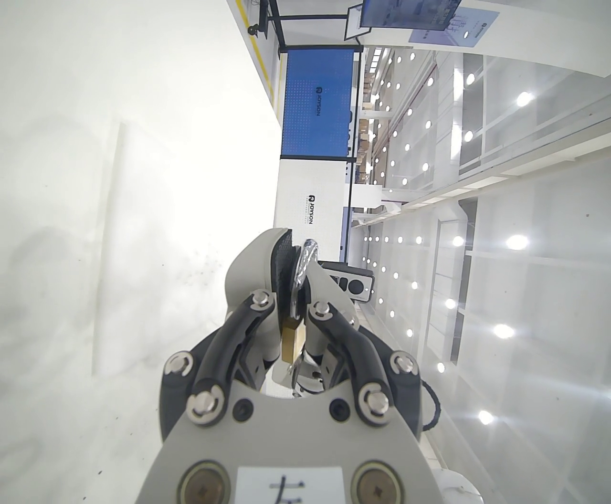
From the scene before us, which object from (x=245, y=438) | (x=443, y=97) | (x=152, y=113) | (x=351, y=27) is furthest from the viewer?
(x=443, y=97)

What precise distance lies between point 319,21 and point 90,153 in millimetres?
3368

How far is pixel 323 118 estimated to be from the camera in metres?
2.831

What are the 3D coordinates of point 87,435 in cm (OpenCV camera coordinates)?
(-16.3, 14.2, 15.9)

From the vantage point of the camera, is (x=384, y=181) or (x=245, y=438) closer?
(x=245, y=438)

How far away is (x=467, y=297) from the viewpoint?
3942mm

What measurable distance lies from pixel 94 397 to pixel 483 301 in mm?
4784

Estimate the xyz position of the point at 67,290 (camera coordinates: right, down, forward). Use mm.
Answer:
(-149, 25, 139)

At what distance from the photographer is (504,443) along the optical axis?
296.9 cm

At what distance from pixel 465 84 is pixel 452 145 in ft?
3.590

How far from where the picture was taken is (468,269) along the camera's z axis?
4084mm

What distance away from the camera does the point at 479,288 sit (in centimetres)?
372.8

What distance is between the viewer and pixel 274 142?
598mm

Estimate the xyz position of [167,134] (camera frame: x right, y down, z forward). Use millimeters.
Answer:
(-123, -112, 211)

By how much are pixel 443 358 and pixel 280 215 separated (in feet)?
13.968

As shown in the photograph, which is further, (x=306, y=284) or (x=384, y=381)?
(x=306, y=284)

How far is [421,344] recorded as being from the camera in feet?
16.522

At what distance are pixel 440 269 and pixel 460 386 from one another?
7.211 feet

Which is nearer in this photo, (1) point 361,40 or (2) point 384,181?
(1) point 361,40

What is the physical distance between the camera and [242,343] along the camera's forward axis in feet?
0.261

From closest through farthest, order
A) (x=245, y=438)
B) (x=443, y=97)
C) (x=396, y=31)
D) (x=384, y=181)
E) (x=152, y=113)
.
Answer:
(x=245, y=438), (x=152, y=113), (x=396, y=31), (x=443, y=97), (x=384, y=181)

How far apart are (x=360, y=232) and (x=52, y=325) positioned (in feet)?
21.750

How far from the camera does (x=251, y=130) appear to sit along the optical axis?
0.425m
